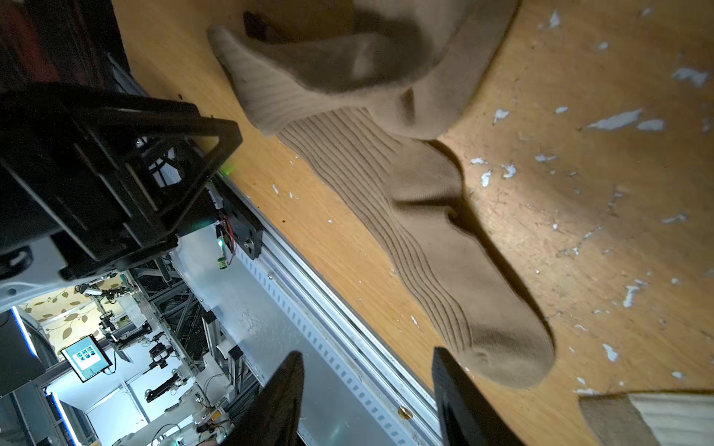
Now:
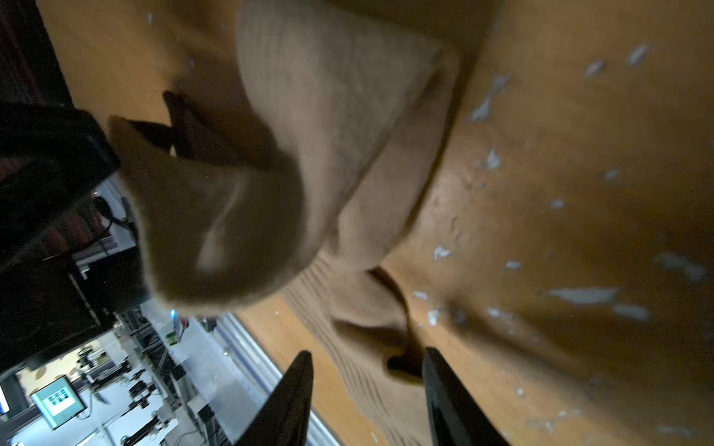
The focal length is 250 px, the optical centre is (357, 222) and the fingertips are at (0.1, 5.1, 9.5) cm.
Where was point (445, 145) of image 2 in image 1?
[516, 14]
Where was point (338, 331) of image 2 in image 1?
[399, 208]
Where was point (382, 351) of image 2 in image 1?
[443, 208]
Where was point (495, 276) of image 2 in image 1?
[545, 124]
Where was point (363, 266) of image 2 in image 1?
[434, 134]
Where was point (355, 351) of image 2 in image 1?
[416, 217]
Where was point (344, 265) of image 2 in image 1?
[412, 142]
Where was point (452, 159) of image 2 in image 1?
[520, 26]
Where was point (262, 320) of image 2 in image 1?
[312, 233]
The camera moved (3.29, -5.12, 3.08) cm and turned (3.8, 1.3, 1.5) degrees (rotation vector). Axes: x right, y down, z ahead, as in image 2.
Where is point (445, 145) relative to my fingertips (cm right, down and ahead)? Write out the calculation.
In image 1: (516, 14)
Lens distortion: small, but non-square pixels can throw off triangulation
Depth ≈ 7.7 cm
Right of the camera ≈ 2.7 cm
Down from the camera ≈ -2.2 cm
Offset = (right, down, depth) − fingertips = (2.7, -2.2, 7.7) − (0.1, 5.1, 9.5) = (2.6, -7.3, -1.8) cm
If I closed now, would that point be between the fingertips? no
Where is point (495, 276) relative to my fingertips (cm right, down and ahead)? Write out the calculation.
In image 1: (545, 124)
Lens distortion: small, but non-square pixels can throw off triangulation
Depth ≈ 8.2 cm
Right of the camera = (x − centre x) × depth / focal length = (495 − 357) × 8.2 / 250 = 4.5 cm
Down from the camera = (y − centre y) × depth / focal length = (276 − 222) × 8.2 / 250 = 1.8 cm
Offset = (right, down, depth) − fingertips = (4.5, 1.8, 8.2) − (0.1, 5.1, 9.5) = (4.4, -3.3, -1.3) cm
If I closed now, would that point be between the fingertips? no
